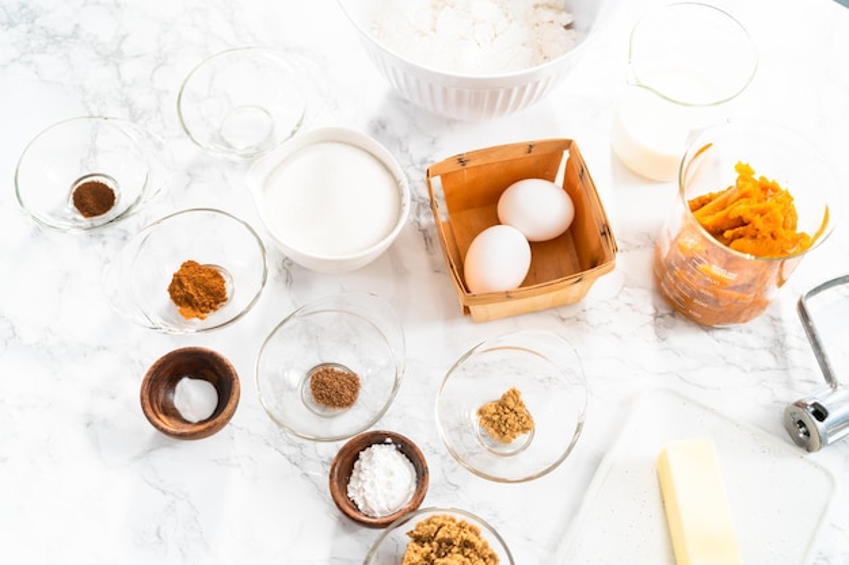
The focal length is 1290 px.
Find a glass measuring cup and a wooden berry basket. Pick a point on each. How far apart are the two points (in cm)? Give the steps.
Glass measuring cup: pixel (722, 266), depth ≈ 85.4 cm
Wooden berry basket: pixel (549, 259), depth ≈ 92.1 cm
Difference across the image ≈ 10.7 cm
Depth difference = 92.1 - 85.4 = 6.7 cm
Distance = √(difference across the image² + depth difference²) = √(10.7² + 6.7²) = 12.6 cm
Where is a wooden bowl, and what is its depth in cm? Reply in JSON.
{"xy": [168, 382], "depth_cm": 87.6}
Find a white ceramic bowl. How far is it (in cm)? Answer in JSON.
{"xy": [331, 198], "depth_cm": 90.1}
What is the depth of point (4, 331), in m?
0.912
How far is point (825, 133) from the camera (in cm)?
95.1
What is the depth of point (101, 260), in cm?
93.1
